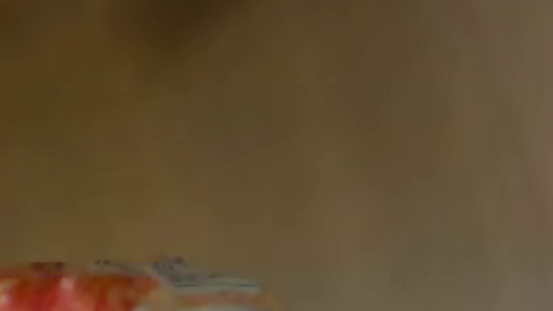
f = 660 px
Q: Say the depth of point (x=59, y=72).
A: 10.1 inches
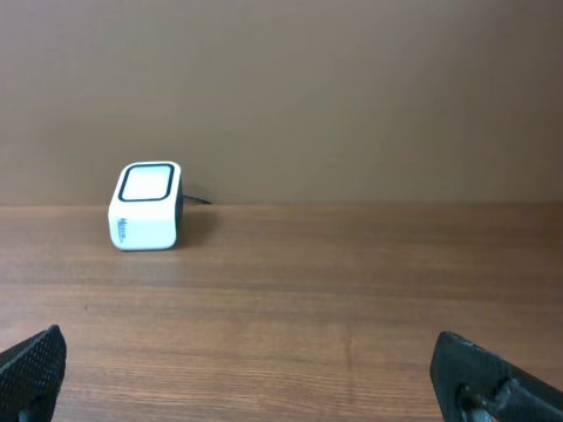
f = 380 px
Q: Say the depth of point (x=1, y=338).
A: 13.9 inches
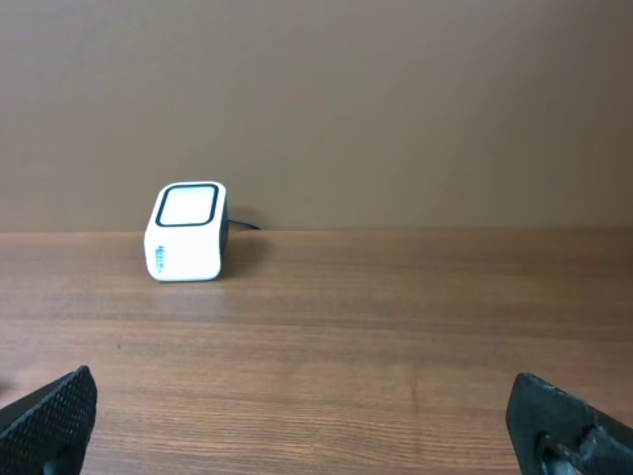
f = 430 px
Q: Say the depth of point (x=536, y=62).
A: 21.0 inches
